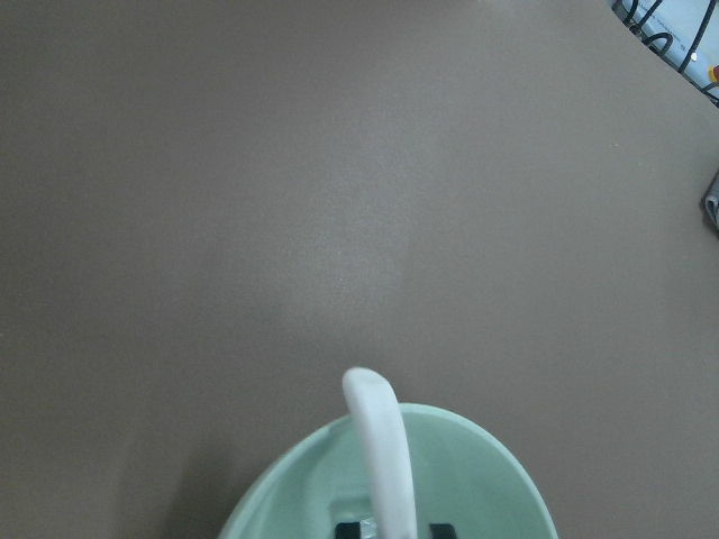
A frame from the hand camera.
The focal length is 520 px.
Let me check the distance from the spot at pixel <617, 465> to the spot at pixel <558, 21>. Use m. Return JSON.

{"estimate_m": 0.321}

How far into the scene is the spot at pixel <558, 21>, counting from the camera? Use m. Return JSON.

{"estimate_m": 0.402}

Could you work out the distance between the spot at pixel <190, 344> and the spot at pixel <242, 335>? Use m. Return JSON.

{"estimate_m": 0.021}

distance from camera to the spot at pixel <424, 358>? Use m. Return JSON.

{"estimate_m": 0.257}

